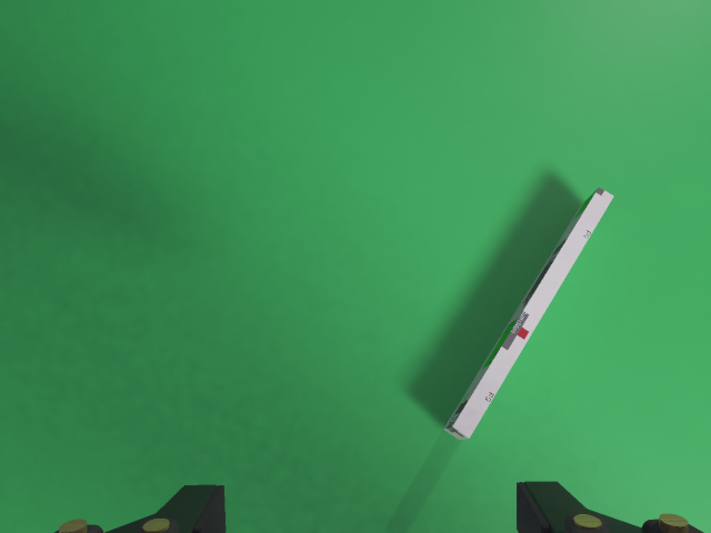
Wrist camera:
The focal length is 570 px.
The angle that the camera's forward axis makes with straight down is 18 deg.
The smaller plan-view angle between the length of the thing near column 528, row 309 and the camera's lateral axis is 55 deg.
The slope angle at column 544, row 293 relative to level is 0 deg.
